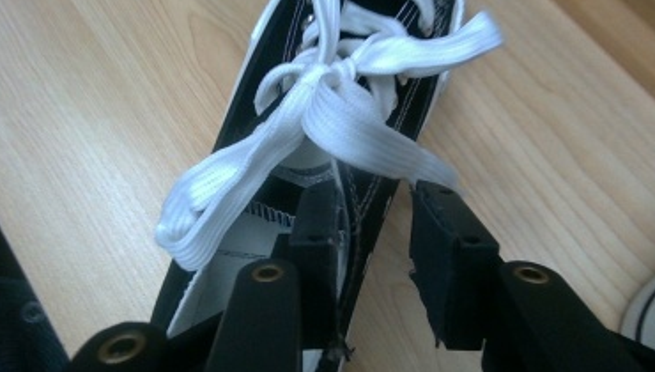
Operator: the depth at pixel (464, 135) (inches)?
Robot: 7.6in
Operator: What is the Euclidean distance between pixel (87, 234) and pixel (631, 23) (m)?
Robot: 0.293m
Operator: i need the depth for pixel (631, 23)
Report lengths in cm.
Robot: 20.3cm
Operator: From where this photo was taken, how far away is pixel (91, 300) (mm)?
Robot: 165mm
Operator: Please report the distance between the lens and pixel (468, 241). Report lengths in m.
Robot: 0.075m
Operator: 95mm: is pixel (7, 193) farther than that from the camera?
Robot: Yes
